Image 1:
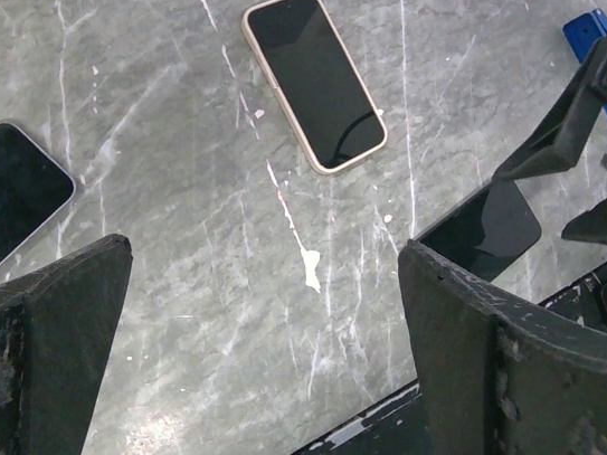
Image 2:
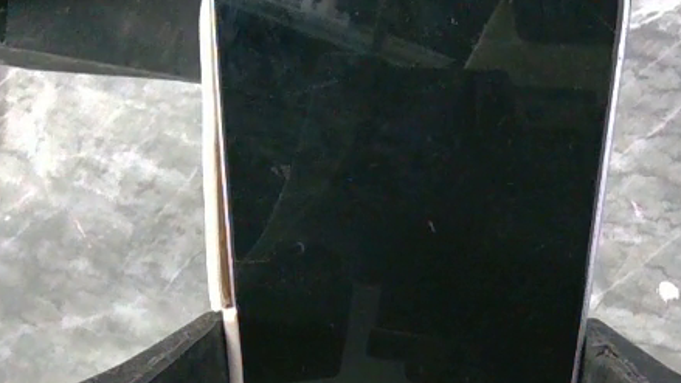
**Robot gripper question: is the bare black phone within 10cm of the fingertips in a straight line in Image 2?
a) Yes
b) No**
a

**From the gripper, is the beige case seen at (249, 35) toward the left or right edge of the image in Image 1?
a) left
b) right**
a

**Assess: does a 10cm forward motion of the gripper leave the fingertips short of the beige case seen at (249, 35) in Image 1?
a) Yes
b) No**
a

